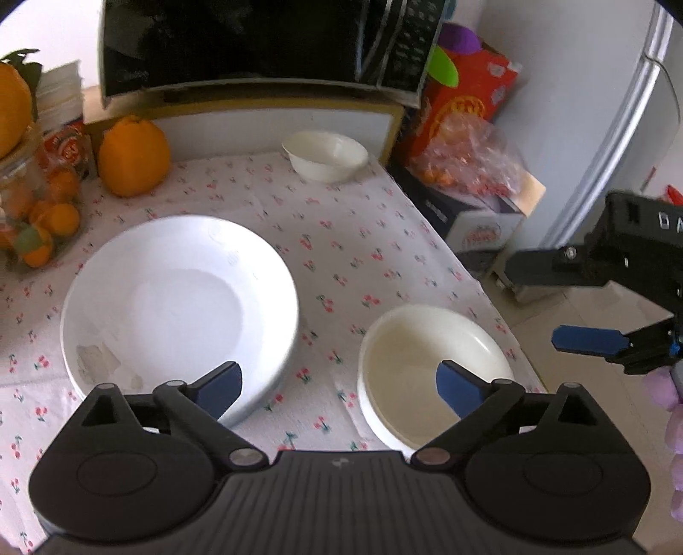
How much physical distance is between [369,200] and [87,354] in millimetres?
362

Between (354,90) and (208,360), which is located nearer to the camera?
(208,360)

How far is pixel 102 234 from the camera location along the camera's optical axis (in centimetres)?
26.9

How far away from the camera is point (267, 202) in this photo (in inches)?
14.14

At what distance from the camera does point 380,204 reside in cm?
40.4

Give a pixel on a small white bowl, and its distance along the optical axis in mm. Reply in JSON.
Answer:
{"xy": [324, 153], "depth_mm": 433}

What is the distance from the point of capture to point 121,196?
30.8 centimetres

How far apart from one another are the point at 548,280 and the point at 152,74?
0.424m

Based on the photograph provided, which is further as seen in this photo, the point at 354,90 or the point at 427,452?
the point at 354,90

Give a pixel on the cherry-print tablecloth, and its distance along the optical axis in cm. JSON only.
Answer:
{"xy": [341, 239], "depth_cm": 34.5}

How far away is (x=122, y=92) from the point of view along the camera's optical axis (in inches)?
10.02

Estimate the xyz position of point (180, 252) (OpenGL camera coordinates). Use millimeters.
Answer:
(-133, 30, -242)

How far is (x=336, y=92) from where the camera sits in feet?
1.499

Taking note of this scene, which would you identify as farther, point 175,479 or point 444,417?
point 444,417

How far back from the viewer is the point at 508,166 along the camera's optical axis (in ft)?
1.906

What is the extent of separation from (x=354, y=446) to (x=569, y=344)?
16.7 cm

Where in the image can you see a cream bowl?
(427, 366)

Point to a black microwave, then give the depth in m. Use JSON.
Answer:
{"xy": [265, 43], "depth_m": 0.297}

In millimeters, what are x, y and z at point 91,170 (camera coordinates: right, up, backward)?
(-350, 167, -322)

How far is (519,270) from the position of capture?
0.133m

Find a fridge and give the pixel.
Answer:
[631, 127]

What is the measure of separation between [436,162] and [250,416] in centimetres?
62.3
